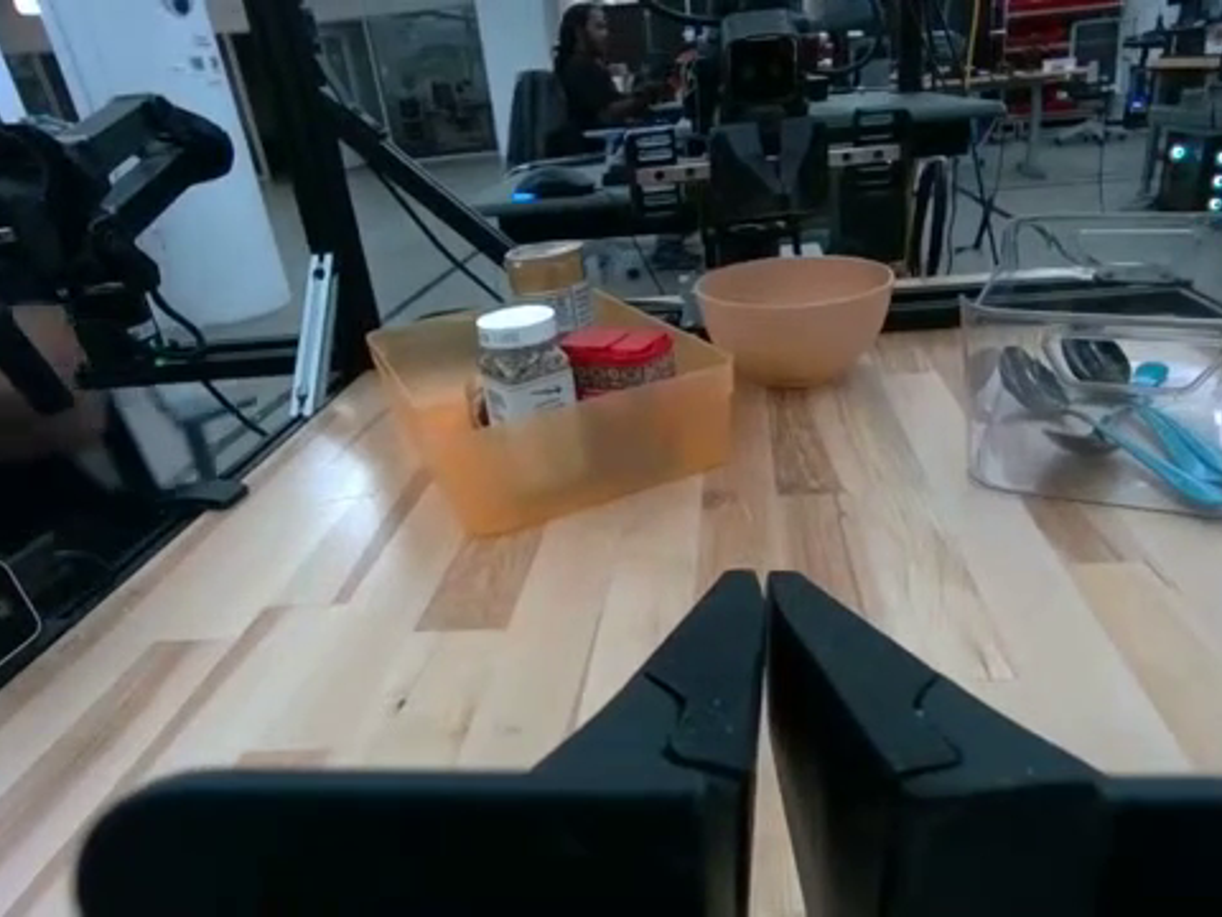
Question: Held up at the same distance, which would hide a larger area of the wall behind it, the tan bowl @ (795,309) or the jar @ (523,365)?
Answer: the tan bowl

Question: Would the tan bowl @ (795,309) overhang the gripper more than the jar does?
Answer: yes

